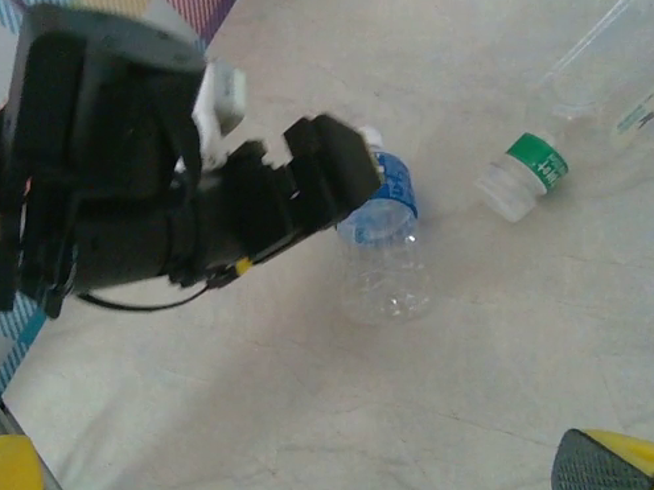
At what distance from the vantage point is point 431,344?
37.1 cm

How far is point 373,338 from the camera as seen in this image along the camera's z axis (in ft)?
1.300

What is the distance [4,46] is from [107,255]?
0.528 metres

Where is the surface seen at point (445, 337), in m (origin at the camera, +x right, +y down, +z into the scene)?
(0.083, 0.065, 0.367)

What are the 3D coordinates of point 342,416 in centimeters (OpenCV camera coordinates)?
(1.1, 12.7, 38.0)

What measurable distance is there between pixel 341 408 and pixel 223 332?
148 mm

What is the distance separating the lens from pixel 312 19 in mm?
621

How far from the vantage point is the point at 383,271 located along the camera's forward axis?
417 millimetres

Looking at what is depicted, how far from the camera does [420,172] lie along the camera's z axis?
1.448 ft

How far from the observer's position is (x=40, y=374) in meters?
0.606

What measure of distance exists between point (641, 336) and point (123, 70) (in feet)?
1.005

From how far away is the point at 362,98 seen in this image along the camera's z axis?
1.694 ft

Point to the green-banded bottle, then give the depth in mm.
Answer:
[592,97], 334 mm

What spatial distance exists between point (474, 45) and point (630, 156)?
0.581ft

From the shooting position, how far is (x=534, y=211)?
0.376 m

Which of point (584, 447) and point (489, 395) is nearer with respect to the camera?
point (584, 447)

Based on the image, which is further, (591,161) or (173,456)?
(173,456)

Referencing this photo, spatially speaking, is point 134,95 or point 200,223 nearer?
point 134,95
